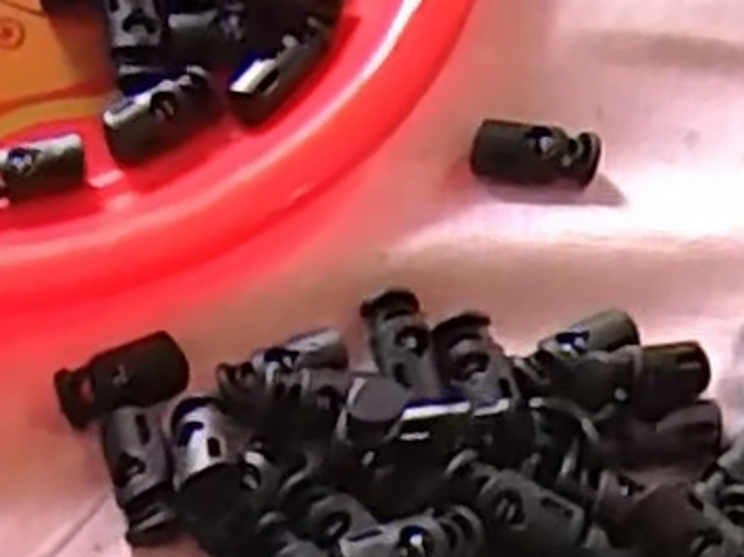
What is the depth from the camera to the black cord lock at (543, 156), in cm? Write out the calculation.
Edges: (469, 150), (600, 166)
True size across the view ≈ 3.0 cm
Size in pixels = sqrt((600 - 469)^2 + (166 - 150)^2) = 132 px
Focal length ≈ 1350 px
Depth = focal length * true size / size in pixels = 1350 * 3.0 / 132 = 30.7 cm
